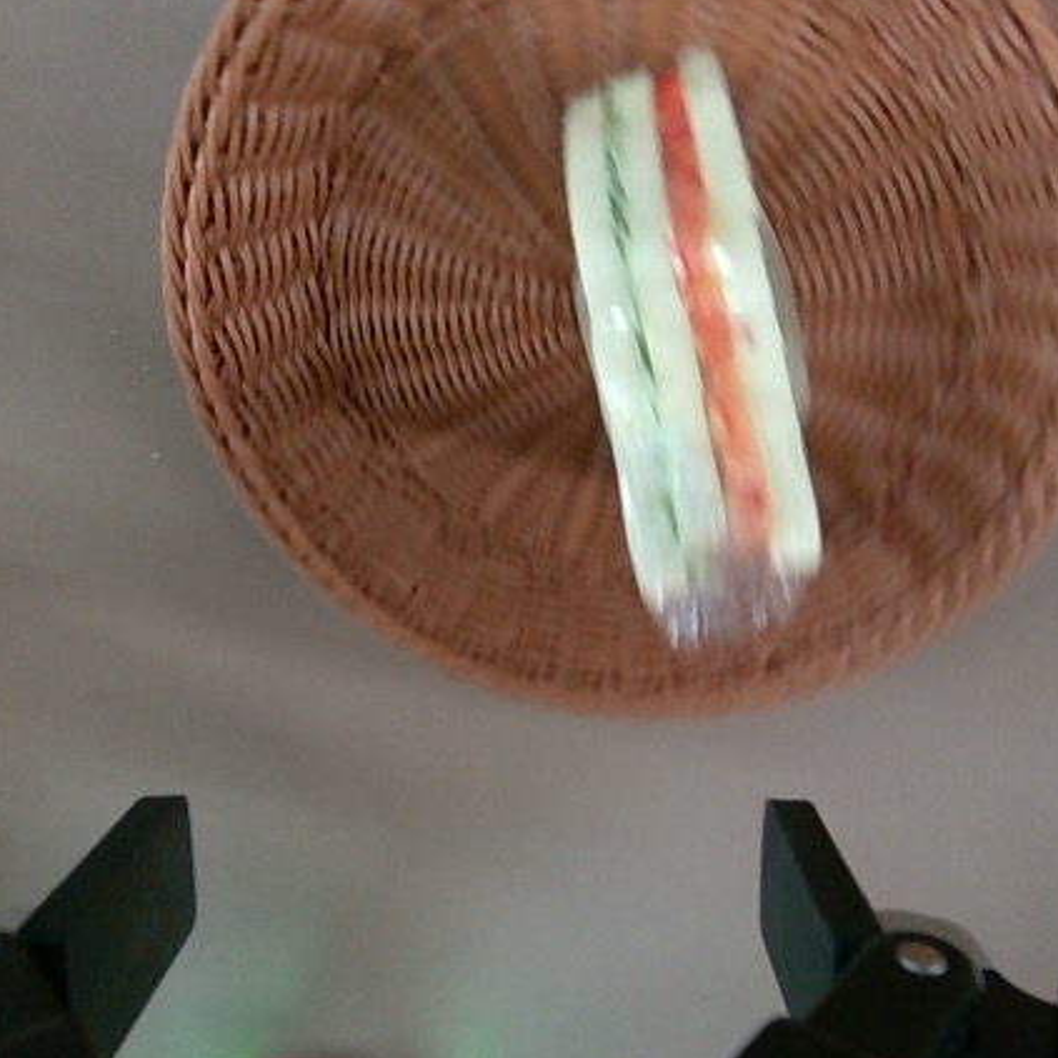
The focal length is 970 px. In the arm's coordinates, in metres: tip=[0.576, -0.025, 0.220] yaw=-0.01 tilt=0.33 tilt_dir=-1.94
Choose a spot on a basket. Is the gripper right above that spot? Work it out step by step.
Basket: pixel (326, 388)
Where the gripper would land: (588, 380)
Offset right in the picture ≈ -0.097 m
Offset up in the picture ≈ -0.005 m
Picture right, in the arm's axes = (cos(yaw), sin(yaw)) = (cos(-0.01), sin(-0.01)) = (1.000, -0.010)
Picture up, in the arm's axes = (-sin(yaw), cos(yaw)) = (0.010, 1.000)
Move = offset right × picture right + offset up × picture up = -0.097 × (1.000, -0.010) + (-0.005) × (0.010, 1.000) = (-0.097, -0.004) m
New position = tip + move = (0.576, -0.025) + (-0.097, -0.004) = (0.479, -0.029) m
Distance to move = √((-0.097)² + (-0.004)²) = 0.097 m
Lined up (within 0.02 m)? 0.097 ≥ 0.02, so no
